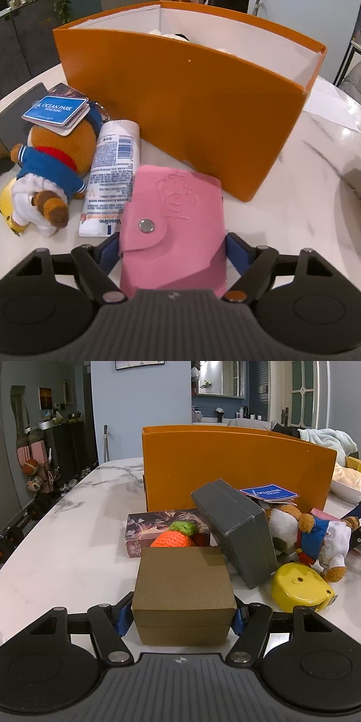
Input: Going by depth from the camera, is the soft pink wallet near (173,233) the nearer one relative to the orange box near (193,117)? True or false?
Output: true
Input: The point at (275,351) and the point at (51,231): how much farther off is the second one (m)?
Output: roughly 0.110 metres
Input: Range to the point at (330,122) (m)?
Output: roughly 0.256 metres
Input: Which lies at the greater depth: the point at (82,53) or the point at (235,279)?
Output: the point at (82,53)
